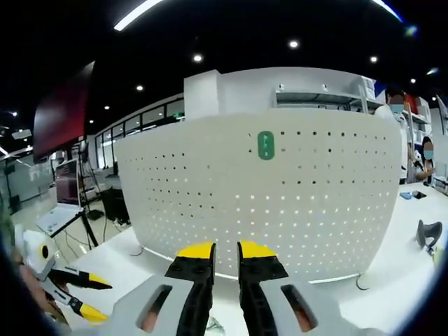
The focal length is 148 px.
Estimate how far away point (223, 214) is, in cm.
27.2
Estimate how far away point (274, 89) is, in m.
1.749
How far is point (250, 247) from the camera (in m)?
0.093
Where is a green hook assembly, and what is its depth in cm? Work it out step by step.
Pixel: (265, 145)
Edge pixels: (265, 130), (267, 159)
Size in the image = sqrt((267 - 265)^2 + (159 - 130)^2) = 29 px
True size ≈ 4.5 cm
Distance = focal length * true size / size in the image = 148 * 4.5 / 29 = 23.0 cm
